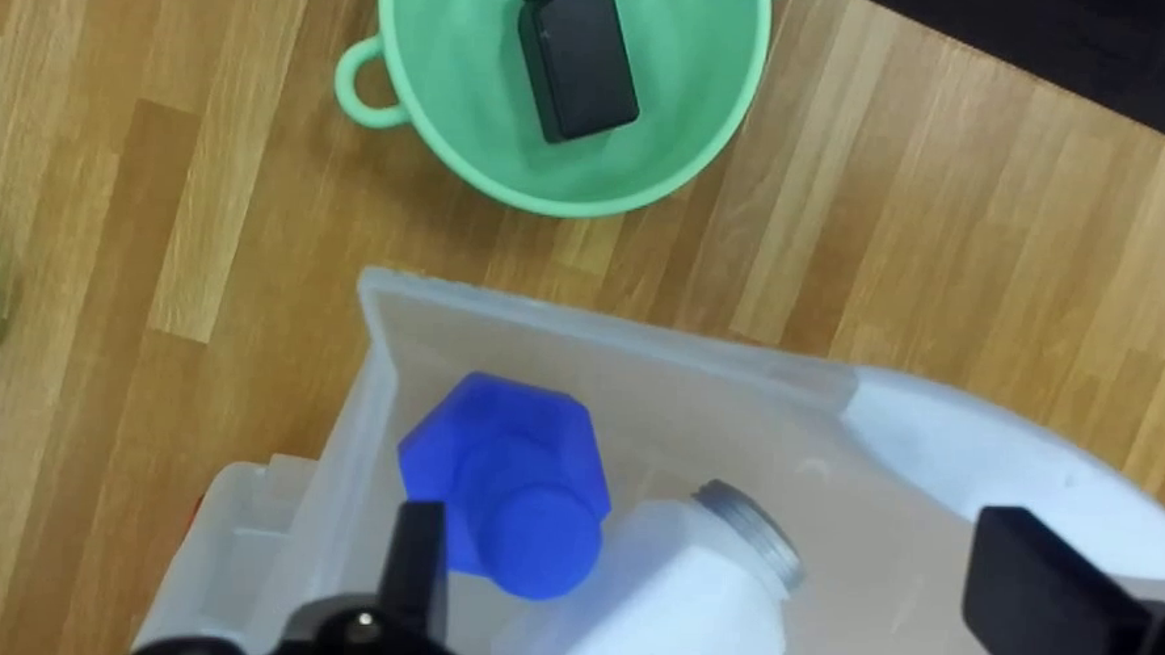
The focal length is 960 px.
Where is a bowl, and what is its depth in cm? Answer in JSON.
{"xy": [695, 75], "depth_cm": 43.0}
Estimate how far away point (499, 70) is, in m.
0.43
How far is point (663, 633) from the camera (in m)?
0.20
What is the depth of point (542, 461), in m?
0.19
